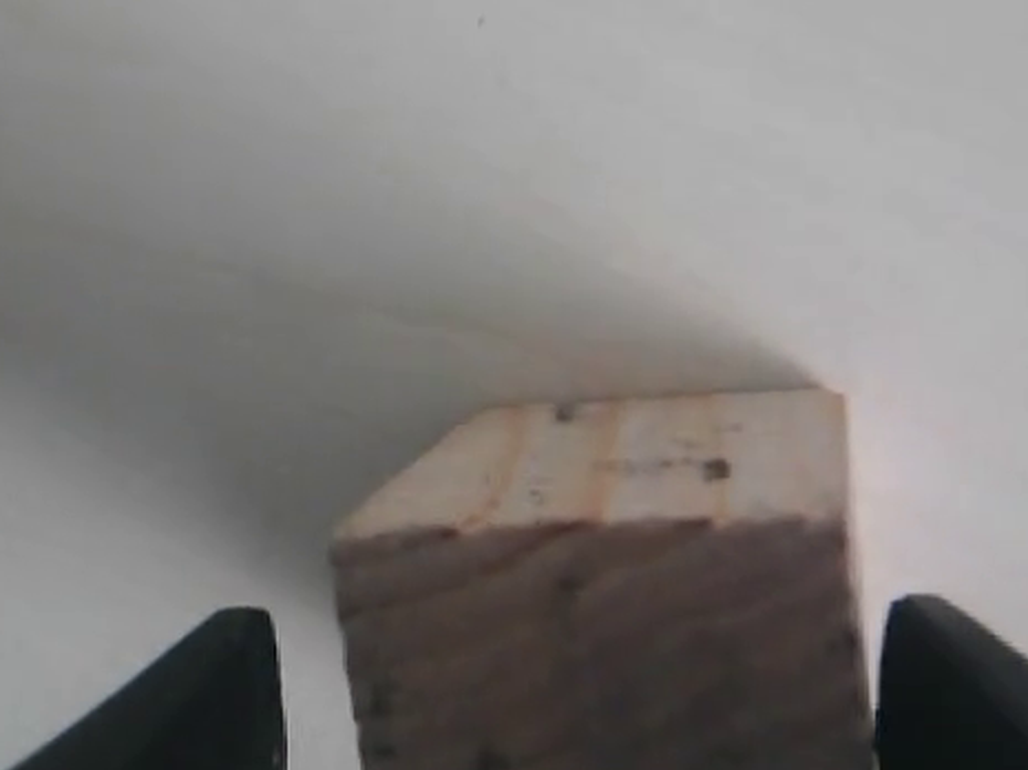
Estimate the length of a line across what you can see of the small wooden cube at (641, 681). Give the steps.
Real span ≈ 4.8 cm
Endpoints: (355, 698), (863, 669)
Apparent span = √((863 − 355)² + (698 − 669)²) = 509 px
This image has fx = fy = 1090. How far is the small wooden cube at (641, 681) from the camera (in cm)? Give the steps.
Depth = focal length × real span / apparent span = 1090 × 4.8 / 509 = 10.3 cm
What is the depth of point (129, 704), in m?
0.094
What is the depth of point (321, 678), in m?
0.169
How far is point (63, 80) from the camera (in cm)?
15.9
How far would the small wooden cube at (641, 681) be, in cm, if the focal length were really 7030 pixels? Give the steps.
Depth = focal length × real span / apparent span = 7030 × 4.8 / 509 = 66.3 cm
